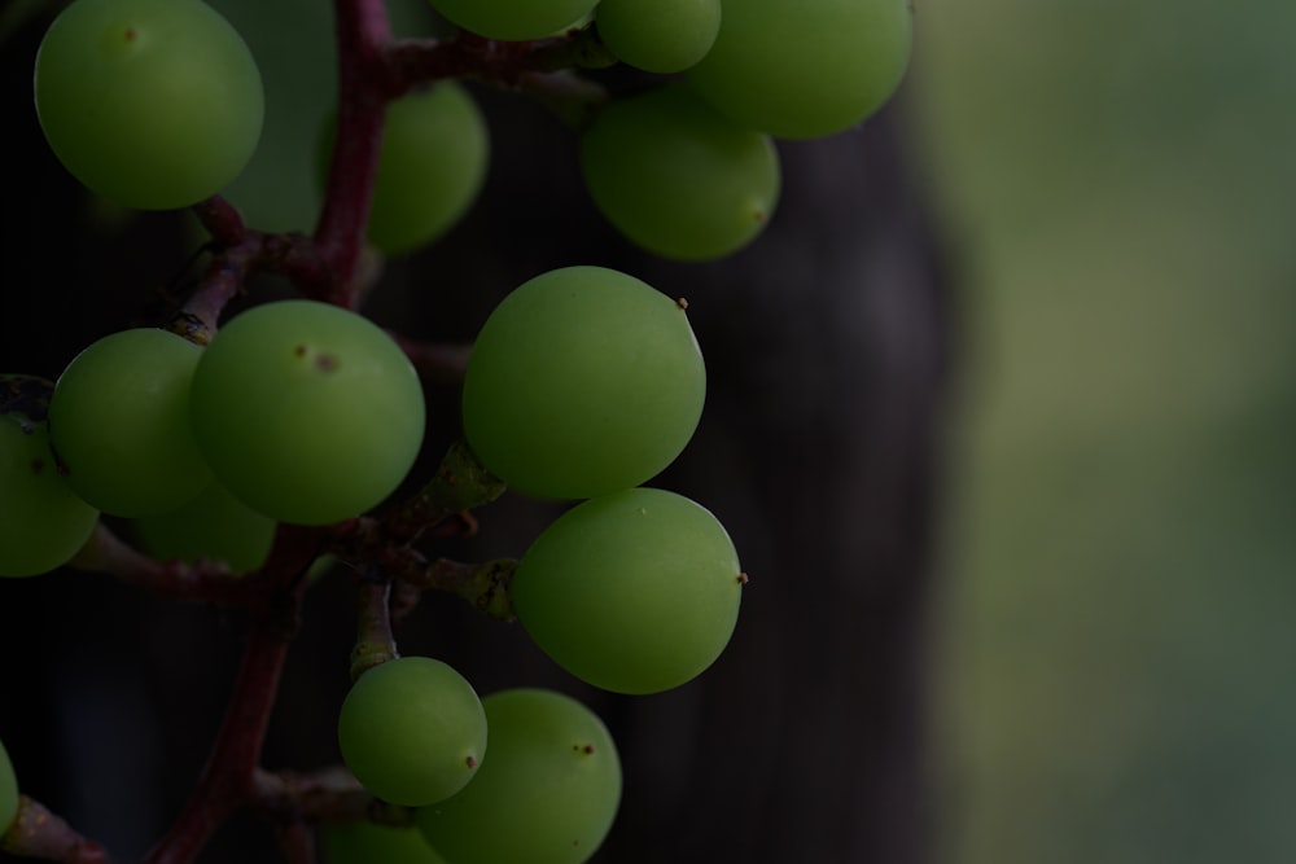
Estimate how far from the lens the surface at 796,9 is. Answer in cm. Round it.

15 centimetres

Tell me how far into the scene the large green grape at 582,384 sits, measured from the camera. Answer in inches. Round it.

5 inches

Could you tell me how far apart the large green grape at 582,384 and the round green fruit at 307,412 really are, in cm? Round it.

2 centimetres

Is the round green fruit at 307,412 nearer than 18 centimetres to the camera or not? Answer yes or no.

yes

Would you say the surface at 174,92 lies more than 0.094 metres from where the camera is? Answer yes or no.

yes

